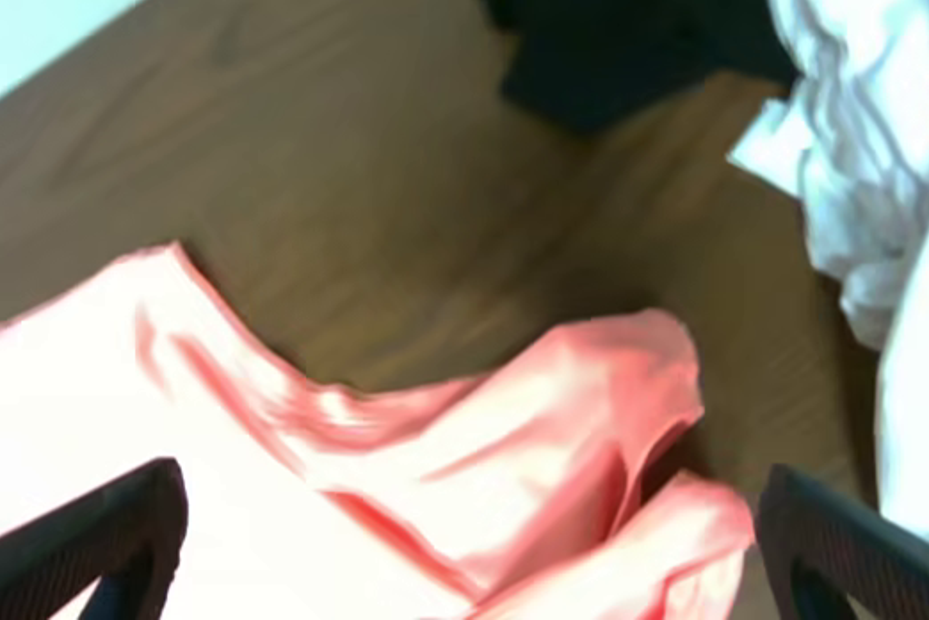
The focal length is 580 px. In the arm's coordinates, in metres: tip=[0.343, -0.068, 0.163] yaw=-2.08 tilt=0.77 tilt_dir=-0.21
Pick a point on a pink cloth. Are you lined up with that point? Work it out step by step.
Pink cloth: at (435, 501)
Going straight down, the gripper lands at: (578, 488)
Offset right in the image ≈ -0.064 m
Offset up in the image ≈ -0.006 m
Image right, in the arm's axes = (cos(yaw), sin(yaw)) = (cos(-2.08), sin(-2.08)) = (-0.487, -0.873)
Image up, in the arm's axes = (-sin(yaw), cos(yaw)) = (0.873, -0.487)
Move = offset right * image right + offset up * image up = -0.064 * (-0.487, -0.873) + (-0.006) * (0.873, -0.487) = (0.026, 0.059) m
New position = tip + move = (0.343, -0.068) + (0.026, 0.059) = (0.369, -0.009) m
Distance to move = sqrt(0.026^2 + 0.059^2) = 0.064 m
Lined up (within 0.02 m)? 0.064 >= 0.02, so no
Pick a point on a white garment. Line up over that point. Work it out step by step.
White garment: at (901, 43)
Going straight down, the gripper lands at: (578, 488)
Offset right in the image ≈ 0.128 m
Offset up in the image ≈ 0.152 m
Image right, in the arm's axes = (cos(yaw), sin(yaw)) = (cos(-2.08), sin(-2.08)) = (-0.487, -0.873)
Image up, in the arm's axes = (-sin(yaw), cos(yaw)) = (0.873, -0.487)
Move = offset right * image right + offset up * image up = 0.128 * (-0.487, -0.873) + 0.152 * (0.873, -0.487) = (0.070, -0.186) m
New position = tip + move = (0.343, -0.068) + (0.070, -0.186) = (0.413, -0.254) m
Distance to move = sqrt(0.070^2 + (-0.186)^2) = 0.199 m
Lined up before the move (within 0.02 m)? 0.199 >= 0.02, so no
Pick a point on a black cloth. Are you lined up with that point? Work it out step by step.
Black cloth: at (625, 38)
Going straight down, the gripper lands at: (578, 488)
Offset right in the image ≈ 0.035 m
Offset up in the image ≈ 0.210 m
Image right, in the arm's axes = (cos(yaw), sin(yaw)) = (cos(-2.08), sin(-2.08)) = (-0.487, -0.873)
Image up, in the arm's axes = (-sin(yaw), cos(yaw)) = (0.873, -0.487)
Move = offset right * image right + offset up * image up = 0.035 * (-0.487, -0.873) + 0.210 * (0.873, -0.487) = (0.166, -0.133) m
New position = tip + move = (0.343, -0.068) + (0.166, -0.133) = (0.509, -0.201) m
Distance to move = sqrt(0.166^2 + (-0.133)^2) = 0.213 m
Lined up (within 0.02 m)? 0.213 >= 0.02, so no
